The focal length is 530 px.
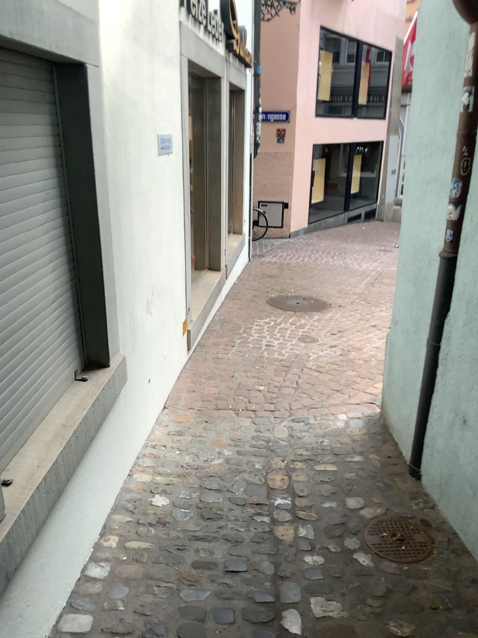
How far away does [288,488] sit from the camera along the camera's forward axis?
99.7 inches

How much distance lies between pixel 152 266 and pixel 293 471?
1294mm

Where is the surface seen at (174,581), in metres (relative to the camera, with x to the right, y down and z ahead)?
(-0.23, 0.99, 1.94)

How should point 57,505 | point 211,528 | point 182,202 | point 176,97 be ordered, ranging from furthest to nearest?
point 182,202 → point 176,97 → point 211,528 → point 57,505

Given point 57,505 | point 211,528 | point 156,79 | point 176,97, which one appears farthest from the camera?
point 176,97

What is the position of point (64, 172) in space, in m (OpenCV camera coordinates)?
(-0.62, -0.50, 1.88)

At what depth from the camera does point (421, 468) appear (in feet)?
8.38

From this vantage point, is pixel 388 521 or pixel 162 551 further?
pixel 388 521

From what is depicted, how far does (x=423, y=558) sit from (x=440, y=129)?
70.4 inches

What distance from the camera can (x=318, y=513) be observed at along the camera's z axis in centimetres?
236

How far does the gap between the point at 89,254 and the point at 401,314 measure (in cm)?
175

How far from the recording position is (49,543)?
1622 millimetres

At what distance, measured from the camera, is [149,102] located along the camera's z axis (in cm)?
258

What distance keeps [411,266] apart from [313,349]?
1789 mm

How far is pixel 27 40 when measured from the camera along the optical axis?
1.40 m

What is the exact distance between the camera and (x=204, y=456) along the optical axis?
2.78 meters

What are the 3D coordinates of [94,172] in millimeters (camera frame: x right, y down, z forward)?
(-544, -531, 2008)

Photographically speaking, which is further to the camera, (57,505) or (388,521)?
(388,521)

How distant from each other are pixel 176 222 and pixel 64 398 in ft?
6.06

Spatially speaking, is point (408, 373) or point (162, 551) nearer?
point (162, 551)

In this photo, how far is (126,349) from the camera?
249 centimetres

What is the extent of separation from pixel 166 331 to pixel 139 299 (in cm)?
77

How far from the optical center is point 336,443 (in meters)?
2.94
